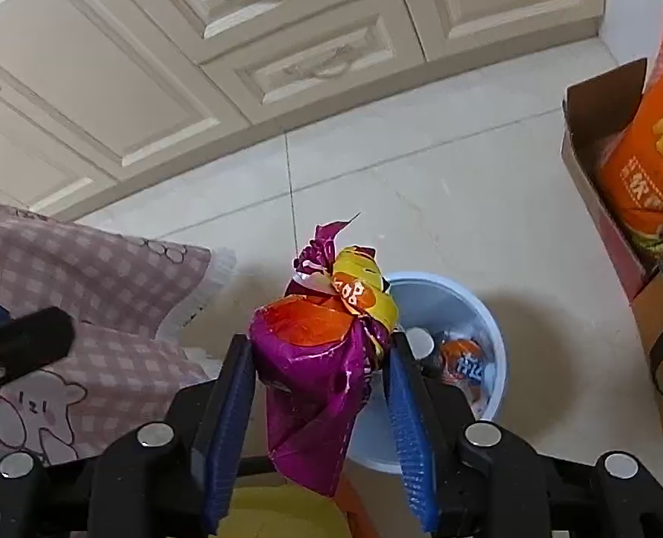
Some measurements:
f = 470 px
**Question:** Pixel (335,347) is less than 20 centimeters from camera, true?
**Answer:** yes

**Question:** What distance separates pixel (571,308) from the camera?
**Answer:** 72.4 centimeters

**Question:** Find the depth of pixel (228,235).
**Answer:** 103.8 centimeters

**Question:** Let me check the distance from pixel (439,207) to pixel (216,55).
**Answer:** 50.9 centimeters

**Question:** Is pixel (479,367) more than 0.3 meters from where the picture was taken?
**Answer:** yes

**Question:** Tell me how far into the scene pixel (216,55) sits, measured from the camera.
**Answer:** 79.2 centimeters

